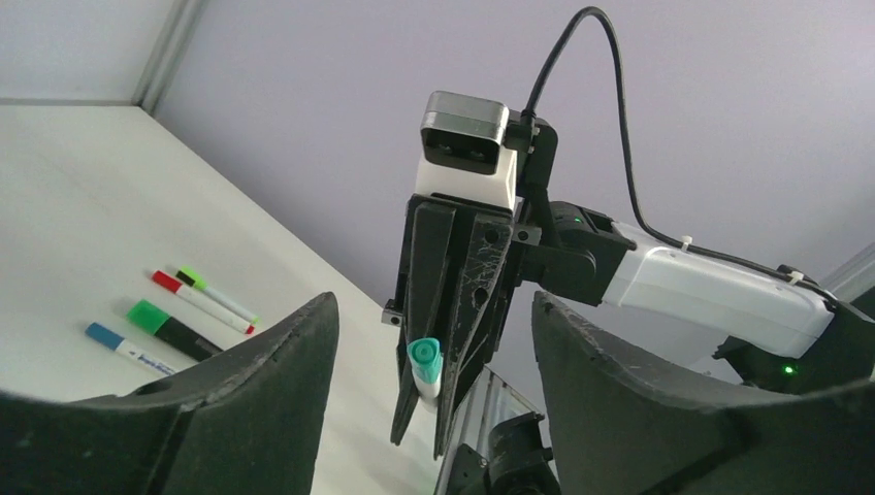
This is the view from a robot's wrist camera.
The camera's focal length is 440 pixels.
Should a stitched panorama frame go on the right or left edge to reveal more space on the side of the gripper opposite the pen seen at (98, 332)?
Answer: right
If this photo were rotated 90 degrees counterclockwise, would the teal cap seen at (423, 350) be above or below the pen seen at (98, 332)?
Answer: above
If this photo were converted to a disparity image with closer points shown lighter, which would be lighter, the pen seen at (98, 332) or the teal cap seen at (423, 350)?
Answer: the teal cap
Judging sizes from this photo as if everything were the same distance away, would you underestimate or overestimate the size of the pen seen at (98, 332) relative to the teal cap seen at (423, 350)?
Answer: underestimate
